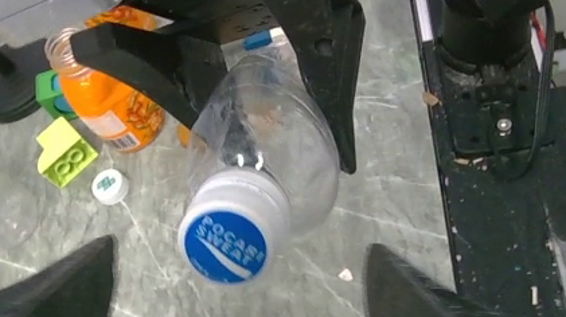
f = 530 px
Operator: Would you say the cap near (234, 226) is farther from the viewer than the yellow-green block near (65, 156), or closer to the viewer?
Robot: closer
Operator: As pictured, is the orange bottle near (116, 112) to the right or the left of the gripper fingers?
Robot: left
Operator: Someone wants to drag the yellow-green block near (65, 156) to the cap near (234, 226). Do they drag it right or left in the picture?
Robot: right
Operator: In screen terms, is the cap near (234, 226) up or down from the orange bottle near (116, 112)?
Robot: down
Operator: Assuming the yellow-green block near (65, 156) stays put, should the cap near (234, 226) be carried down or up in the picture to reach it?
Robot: up
